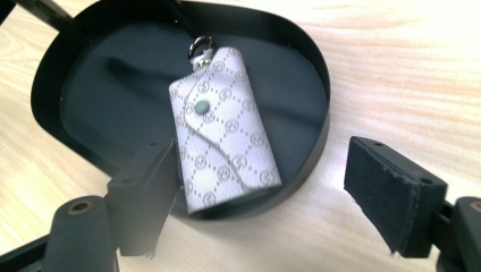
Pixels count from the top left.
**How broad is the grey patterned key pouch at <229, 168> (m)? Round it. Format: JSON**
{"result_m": 0.06}

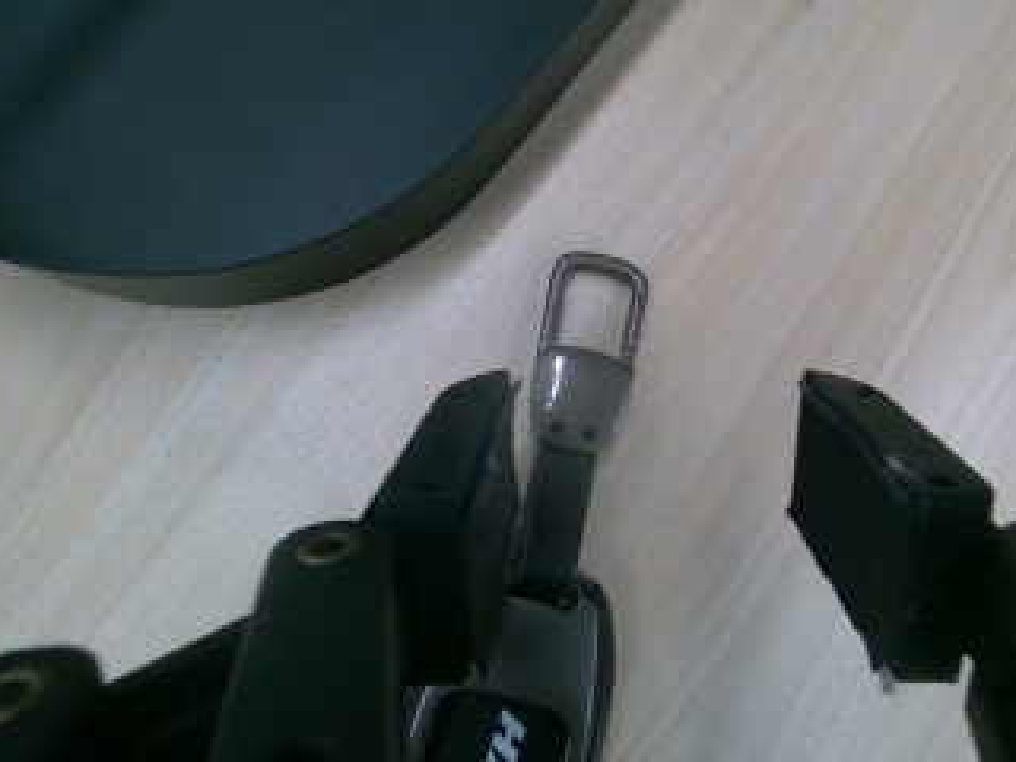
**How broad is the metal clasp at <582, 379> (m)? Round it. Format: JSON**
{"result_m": 0.02}

